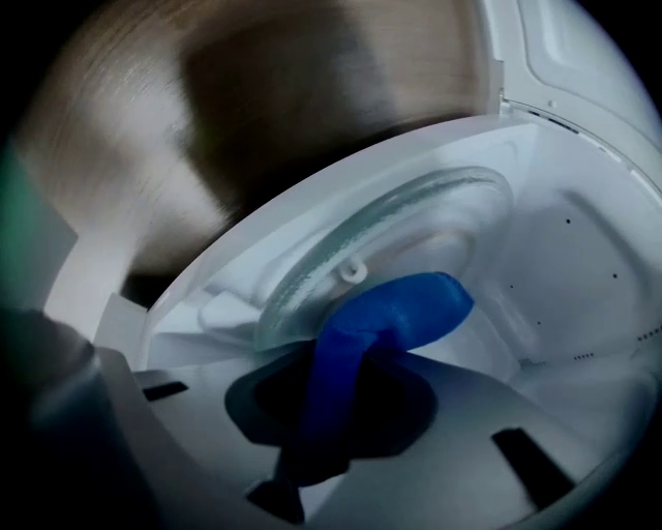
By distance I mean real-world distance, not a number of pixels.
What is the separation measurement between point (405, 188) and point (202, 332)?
0.13 m

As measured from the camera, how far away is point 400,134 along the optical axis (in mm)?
76

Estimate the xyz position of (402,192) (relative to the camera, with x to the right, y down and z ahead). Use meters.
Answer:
(0.027, -0.028, 0.055)

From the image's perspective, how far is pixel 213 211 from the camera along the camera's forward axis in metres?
0.07

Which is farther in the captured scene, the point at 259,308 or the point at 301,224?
the point at 259,308

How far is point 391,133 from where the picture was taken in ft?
0.24

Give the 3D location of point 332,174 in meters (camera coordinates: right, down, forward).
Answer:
(-0.001, -0.035, 0.055)

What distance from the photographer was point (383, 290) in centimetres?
10.7

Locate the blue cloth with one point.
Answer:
(419,310)

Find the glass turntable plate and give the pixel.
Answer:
[415, 221]

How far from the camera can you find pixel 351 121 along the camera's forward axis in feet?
0.21

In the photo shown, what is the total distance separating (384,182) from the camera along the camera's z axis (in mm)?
49

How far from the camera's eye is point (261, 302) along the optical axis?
7.2 centimetres

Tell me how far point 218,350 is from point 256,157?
0.382 feet

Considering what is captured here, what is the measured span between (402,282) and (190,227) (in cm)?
14.5

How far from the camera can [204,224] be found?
0.243 feet

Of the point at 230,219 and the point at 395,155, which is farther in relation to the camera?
the point at 230,219

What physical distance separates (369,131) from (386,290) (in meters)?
0.10
